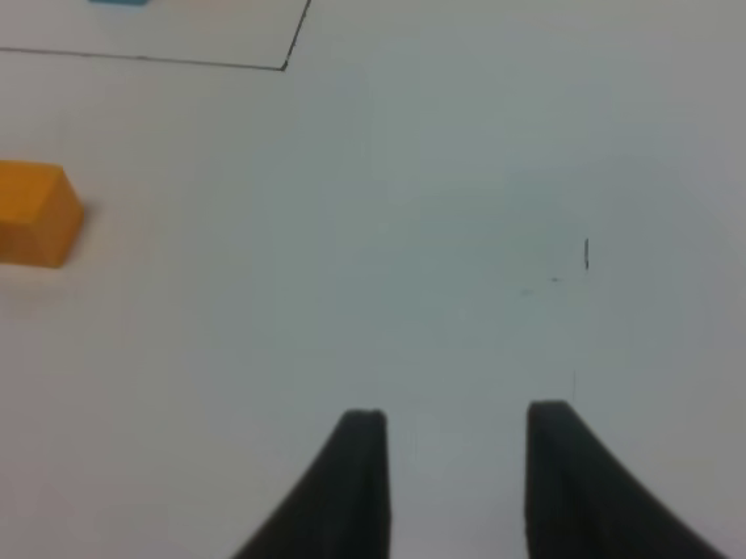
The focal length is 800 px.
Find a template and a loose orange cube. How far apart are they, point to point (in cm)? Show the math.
Template: at (223, 28), depth ≈ 55.8 cm
Loose orange cube: at (38, 211), depth ≈ 41.2 cm
Offset in the image plane ≈ 14.6 cm
Depth offset = 55.8 − 41.2 = 14.6 cm
Distance = √(offset in the image plane² + depth offset²) = √(14.6² + 14.6²) = 20.6 cm
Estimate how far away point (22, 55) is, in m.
0.54
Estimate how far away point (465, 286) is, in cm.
42.8
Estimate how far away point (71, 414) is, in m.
0.38
